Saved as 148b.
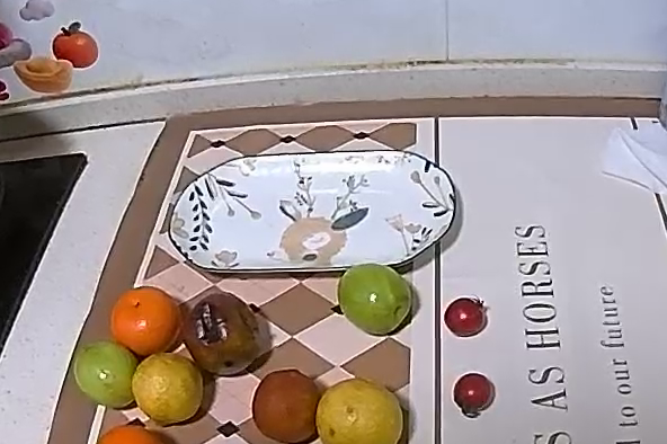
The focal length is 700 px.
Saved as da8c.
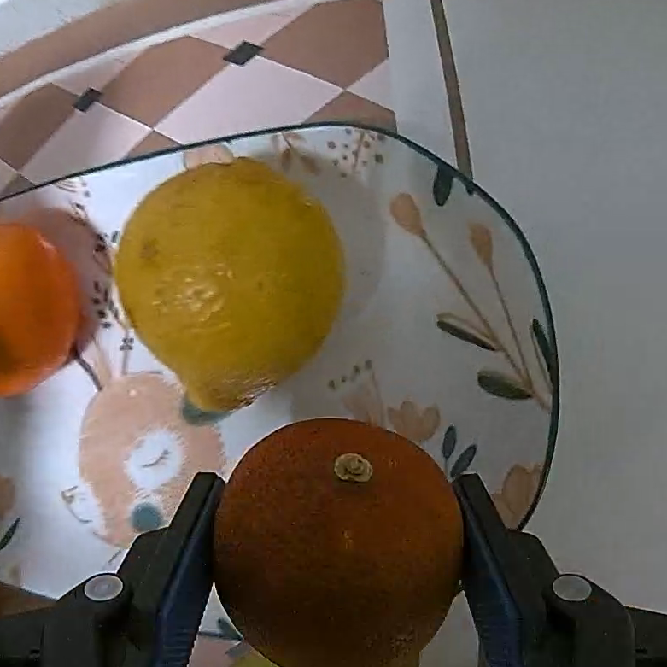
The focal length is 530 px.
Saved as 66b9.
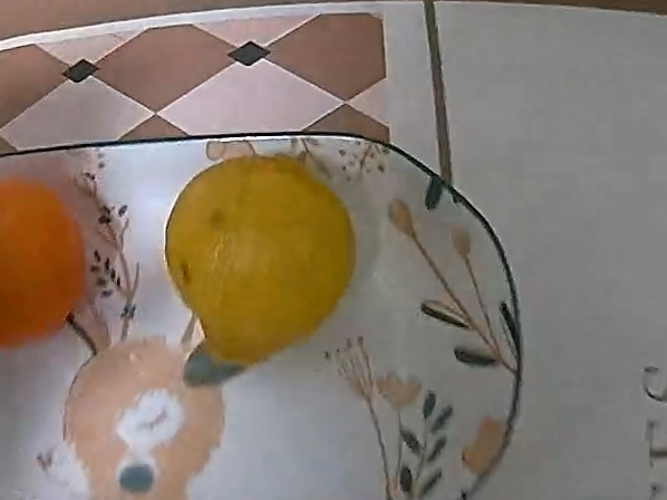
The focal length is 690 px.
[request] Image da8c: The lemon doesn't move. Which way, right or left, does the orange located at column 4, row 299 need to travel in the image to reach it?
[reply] right
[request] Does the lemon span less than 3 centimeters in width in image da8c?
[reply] No
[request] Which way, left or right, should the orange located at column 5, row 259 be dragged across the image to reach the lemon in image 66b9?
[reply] right
